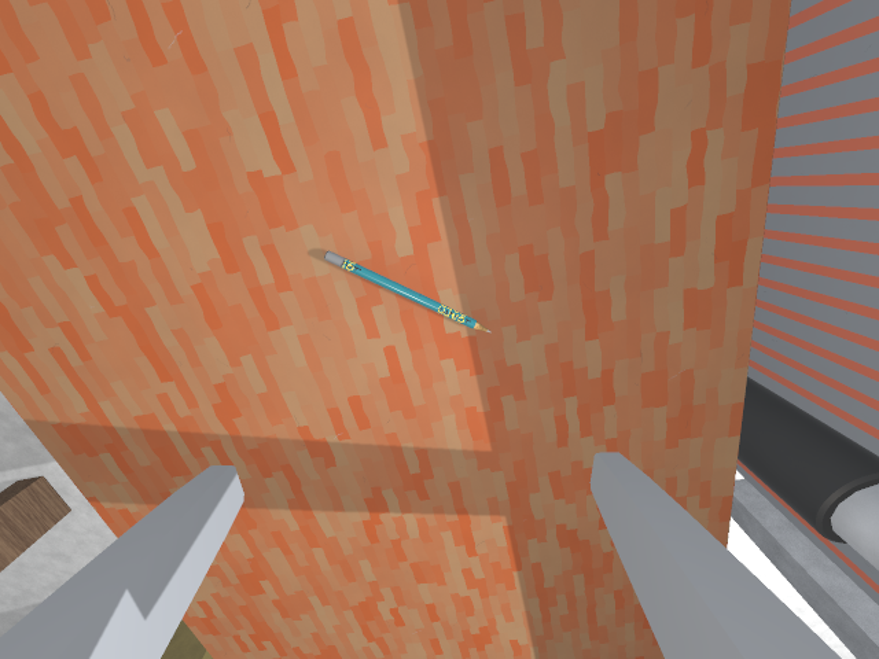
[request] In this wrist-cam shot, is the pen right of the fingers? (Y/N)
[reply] N
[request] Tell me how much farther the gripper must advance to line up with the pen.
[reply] About 17.3 cm, forward only.
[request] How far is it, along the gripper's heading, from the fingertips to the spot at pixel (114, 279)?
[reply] About 18.2 cm along the axis.
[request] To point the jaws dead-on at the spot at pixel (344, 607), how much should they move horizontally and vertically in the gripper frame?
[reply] Translate 10.4 cm to the left and 37.7 cm down.
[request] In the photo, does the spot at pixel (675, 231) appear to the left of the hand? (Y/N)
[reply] N
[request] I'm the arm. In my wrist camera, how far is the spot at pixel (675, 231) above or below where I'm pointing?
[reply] That's 5.0 cm up, gripper frame.
